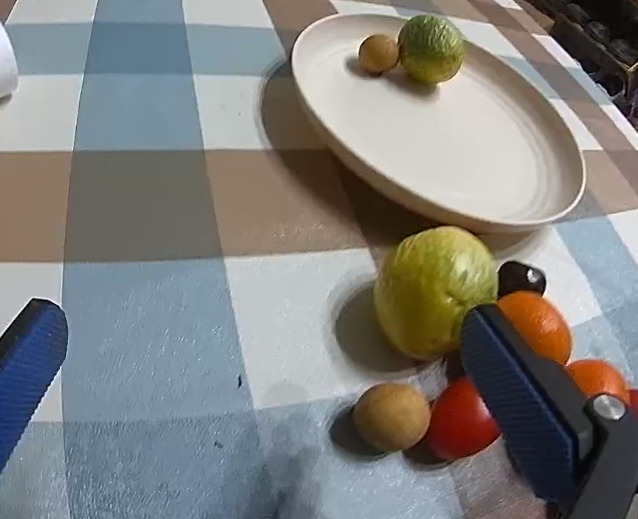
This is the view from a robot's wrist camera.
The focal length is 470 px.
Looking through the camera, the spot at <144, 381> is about 0.154 meters away.
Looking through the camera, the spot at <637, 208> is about 0.312 meters away.
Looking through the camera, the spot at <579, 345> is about 0.218 meters away.
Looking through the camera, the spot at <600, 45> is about 1.280 meters away.
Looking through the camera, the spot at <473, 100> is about 0.316 meters away.
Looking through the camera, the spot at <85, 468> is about 0.131 meters away.
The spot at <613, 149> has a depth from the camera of 0.356 meters.
